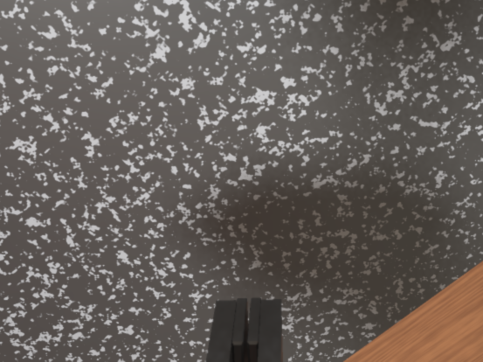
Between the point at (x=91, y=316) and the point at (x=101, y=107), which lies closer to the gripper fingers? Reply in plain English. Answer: The point at (x=101, y=107).
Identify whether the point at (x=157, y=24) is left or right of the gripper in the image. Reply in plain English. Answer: Looks like left.
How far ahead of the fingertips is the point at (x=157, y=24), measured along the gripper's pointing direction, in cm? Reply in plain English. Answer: Around 13.2 centimeters forward.
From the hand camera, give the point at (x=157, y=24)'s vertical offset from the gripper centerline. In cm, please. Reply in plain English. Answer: Around 4.8 centimeters up, I think.
